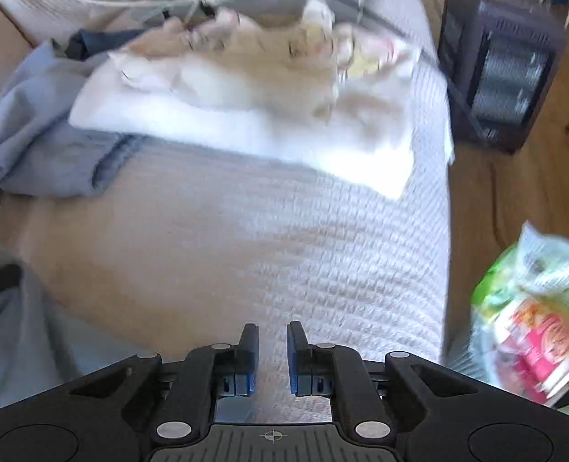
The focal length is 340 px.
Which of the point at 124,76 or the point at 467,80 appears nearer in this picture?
the point at 124,76

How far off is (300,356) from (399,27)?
0.490 meters

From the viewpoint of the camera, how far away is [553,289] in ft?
1.030

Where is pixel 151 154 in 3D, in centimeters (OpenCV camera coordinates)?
(-13.0, -7.7, 31.2)

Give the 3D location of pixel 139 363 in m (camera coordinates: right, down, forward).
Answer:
(-0.039, 0.035, 0.079)

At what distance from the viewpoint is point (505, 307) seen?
12.88 inches

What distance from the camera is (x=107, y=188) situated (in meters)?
0.306

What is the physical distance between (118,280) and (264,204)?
13.9 centimetres

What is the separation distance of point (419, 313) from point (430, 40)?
46.9cm

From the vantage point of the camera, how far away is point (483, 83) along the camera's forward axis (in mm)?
618

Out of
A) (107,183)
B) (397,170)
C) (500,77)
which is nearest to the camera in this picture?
(397,170)

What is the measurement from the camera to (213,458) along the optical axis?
47 millimetres

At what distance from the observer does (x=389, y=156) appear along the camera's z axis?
229 mm

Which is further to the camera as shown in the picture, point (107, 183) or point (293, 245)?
point (107, 183)

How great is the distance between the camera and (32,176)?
30.2cm

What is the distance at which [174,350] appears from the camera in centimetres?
22.3

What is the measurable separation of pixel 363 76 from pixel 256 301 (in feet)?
0.687

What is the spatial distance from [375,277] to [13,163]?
396 mm

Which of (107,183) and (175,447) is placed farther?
(107,183)

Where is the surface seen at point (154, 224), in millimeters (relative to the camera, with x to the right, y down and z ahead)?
(-112, -6, 277)

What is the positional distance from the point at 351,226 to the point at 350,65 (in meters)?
0.142

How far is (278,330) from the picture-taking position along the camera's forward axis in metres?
0.220

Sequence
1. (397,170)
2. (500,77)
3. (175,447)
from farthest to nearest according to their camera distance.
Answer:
(500,77) > (397,170) > (175,447)
